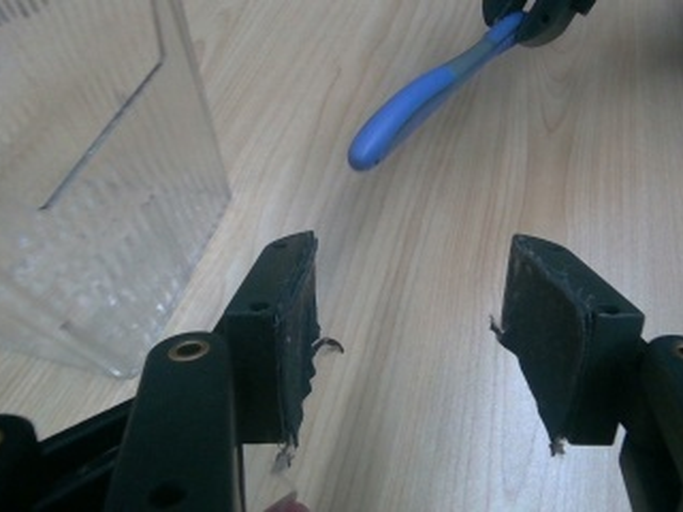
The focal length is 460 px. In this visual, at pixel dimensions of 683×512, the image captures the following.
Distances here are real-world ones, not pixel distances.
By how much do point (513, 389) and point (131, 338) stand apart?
143 mm

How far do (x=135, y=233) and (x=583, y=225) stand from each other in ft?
0.628

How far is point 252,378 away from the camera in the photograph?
77 mm

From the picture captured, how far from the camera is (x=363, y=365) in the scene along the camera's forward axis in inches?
7.11

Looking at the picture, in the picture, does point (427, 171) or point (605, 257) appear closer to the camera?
point (605, 257)

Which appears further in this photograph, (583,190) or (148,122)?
(583,190)

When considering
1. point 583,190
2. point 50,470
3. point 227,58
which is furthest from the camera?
point 227,58

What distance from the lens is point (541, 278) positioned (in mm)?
87

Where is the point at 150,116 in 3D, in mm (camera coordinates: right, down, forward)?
(-61, -45, 151)

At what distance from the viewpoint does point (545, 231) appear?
0.695 ft

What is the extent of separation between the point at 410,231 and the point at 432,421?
3.38 inches

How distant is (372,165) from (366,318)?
0.316 feet

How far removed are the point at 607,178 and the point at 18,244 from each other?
0.799ft

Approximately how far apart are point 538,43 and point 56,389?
223 millimetres

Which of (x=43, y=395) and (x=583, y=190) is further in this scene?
(x=583, y=190)

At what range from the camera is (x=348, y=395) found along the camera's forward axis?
175 mm

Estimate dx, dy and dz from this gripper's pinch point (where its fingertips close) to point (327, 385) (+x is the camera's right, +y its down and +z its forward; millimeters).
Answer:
(-22, 42, 65)

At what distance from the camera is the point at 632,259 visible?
20.2cm

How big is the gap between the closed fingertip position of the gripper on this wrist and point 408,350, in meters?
0.077

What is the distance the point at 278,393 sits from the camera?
0.078 m

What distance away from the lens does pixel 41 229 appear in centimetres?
12.0

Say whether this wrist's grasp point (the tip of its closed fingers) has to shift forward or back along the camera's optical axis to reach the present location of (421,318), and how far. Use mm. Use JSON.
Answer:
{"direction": "forward", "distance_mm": 78}

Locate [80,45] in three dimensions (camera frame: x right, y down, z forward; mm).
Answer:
(-64, -52, 118)

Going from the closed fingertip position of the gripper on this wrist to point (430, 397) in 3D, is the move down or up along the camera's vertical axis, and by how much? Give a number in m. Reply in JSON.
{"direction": "down", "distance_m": 0.046}

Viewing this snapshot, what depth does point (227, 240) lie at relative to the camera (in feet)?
0.710

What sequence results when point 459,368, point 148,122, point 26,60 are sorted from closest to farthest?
point 26,60
point 148,122
point 459,368

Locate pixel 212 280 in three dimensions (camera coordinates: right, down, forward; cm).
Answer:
(-5.6, 1.1, 20.5)
